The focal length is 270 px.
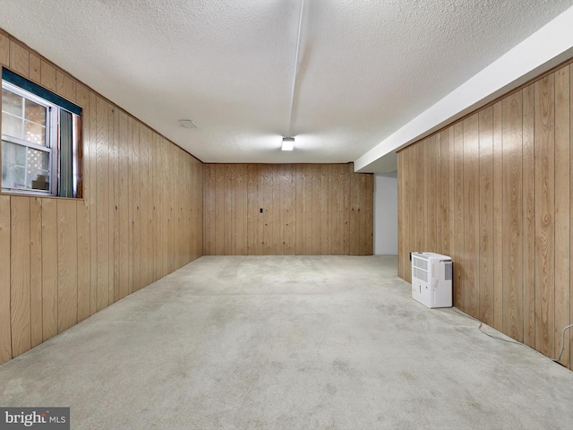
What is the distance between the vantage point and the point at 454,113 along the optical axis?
2869mm

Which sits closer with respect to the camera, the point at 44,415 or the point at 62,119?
the point at 44,415

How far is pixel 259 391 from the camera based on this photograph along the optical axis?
1.68 meters

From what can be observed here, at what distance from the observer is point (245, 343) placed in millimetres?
2299

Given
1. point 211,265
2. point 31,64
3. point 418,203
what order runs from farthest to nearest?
point 211,265 → point 418,203 → point 31,64

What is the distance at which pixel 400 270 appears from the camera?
183 inches

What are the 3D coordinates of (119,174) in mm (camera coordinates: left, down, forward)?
(2110, -515, 3434)

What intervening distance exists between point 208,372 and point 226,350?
305mm

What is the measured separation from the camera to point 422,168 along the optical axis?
3916mm

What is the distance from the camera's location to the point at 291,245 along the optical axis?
7137 millimetres

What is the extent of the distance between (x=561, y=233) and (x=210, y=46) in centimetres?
295

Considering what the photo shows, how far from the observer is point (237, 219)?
711 centimetres

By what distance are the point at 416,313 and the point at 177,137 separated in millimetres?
4493

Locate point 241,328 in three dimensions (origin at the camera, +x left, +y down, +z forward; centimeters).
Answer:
(43, 108, 260)

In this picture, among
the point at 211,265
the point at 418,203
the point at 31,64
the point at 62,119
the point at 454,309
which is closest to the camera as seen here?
the point at 31,64

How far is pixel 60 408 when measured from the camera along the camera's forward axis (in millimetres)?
1526

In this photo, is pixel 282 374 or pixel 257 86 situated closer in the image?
pixel 282 374

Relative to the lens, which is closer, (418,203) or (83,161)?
(83,161)

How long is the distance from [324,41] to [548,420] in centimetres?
270

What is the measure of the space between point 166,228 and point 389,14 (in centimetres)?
452

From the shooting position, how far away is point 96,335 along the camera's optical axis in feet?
7.97

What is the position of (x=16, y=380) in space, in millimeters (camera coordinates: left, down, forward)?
(1756, 1075, 1768)

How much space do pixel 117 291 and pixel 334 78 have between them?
11.4 ft
